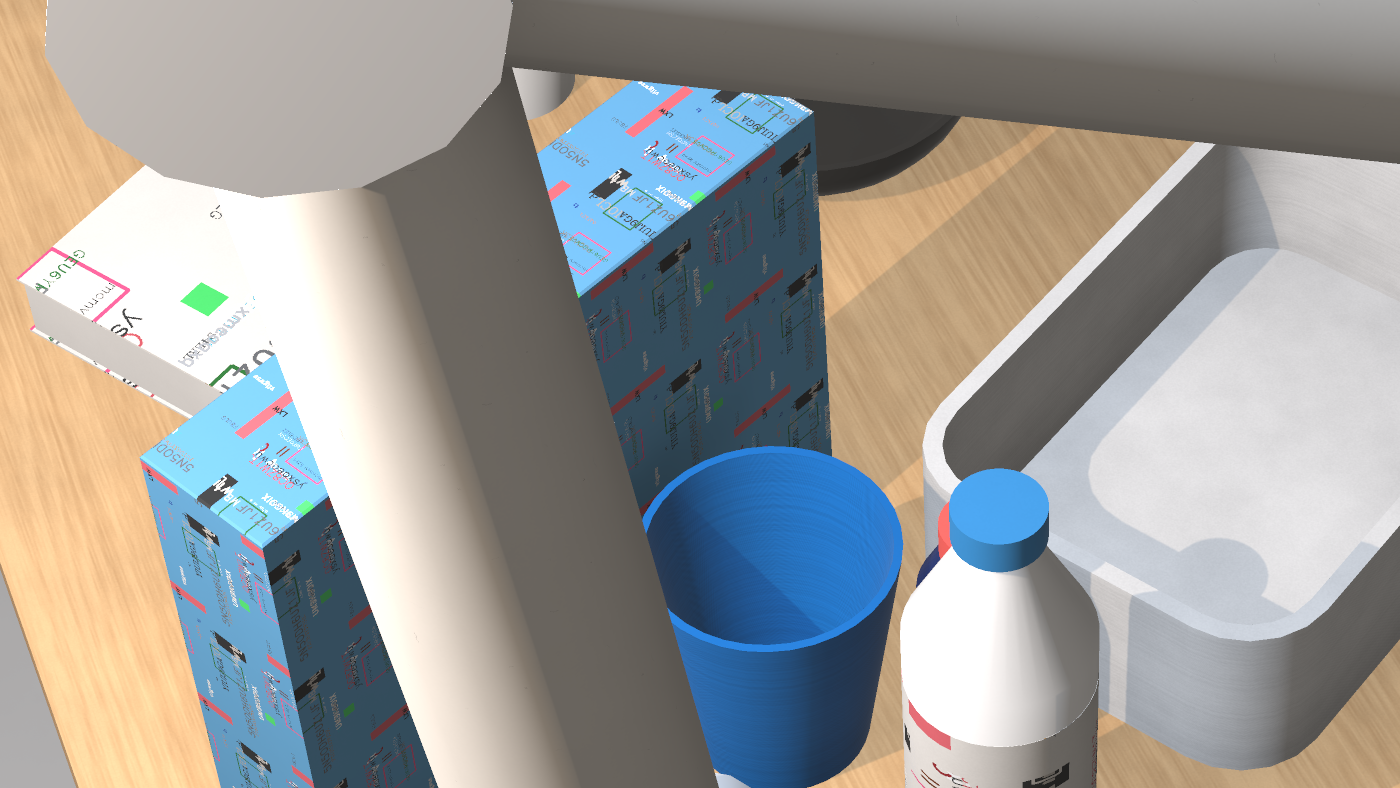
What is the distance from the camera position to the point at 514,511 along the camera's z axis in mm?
898

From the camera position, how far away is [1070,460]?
146.9 centimetres

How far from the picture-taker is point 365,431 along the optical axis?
876 millimetres

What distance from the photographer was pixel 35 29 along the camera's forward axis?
5.464 ft

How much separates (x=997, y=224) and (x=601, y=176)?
0.923 ft

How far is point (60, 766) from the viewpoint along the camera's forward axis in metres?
2.44

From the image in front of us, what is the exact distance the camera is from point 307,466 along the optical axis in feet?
4.07

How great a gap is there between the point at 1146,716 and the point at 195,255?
0.41 meters

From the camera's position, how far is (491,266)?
2.782 feet

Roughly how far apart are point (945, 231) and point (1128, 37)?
72.6cm

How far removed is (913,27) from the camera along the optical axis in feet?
2.68

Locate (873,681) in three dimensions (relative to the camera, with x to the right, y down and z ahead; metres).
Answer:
(0.059, 0.097, 1.358)

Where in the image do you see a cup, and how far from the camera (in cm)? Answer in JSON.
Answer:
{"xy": [778, 583], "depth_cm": 139.7}

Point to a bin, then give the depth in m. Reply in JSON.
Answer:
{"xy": [1215, 445], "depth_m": 1.470}

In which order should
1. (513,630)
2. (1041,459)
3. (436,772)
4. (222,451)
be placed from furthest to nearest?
(1041,459) > (222,451) > (436,772) > (513,630)

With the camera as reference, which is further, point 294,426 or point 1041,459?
point 1041,459

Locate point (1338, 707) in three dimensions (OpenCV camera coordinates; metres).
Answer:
(0.220, 0.108, 1.386)

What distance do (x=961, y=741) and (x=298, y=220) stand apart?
1.551ft
